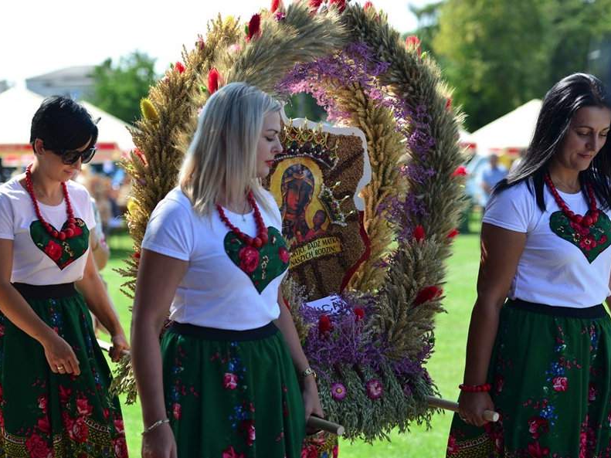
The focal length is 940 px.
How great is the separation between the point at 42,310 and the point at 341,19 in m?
1.68

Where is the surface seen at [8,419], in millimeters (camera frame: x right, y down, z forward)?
(-1168, 751, 3708)

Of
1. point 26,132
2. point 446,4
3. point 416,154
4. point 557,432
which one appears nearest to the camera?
point 557,432

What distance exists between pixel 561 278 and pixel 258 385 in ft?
3.86

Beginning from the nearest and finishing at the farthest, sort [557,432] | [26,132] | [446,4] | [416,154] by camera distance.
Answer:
[557,432], [416,154], [26,132], [446,4]

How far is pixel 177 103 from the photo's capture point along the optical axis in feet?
11.1

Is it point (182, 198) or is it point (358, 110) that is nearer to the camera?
point (182, 198)

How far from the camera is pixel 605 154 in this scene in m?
3.55

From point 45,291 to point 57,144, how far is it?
59 centimetres

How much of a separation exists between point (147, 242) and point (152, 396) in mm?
442

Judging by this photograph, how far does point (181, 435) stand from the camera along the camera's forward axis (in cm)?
282

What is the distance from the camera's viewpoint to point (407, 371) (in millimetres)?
3903

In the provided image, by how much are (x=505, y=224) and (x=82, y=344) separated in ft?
5.69

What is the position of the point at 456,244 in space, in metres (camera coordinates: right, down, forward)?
(3.15, 0.32, 19.58)

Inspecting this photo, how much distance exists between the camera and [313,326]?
3.70 metres

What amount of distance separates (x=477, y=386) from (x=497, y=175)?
757 inches

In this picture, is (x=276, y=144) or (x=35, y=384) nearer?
(x=276, y=144)

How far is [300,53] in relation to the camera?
3.53 meters

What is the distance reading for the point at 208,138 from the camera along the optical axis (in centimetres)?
276

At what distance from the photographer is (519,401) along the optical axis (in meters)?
3.33

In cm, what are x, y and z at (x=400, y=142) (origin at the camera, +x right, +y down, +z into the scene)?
(42, -38, 413)

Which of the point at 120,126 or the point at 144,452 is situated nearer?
the point at 144,452

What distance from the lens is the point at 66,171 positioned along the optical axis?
3.73 meters
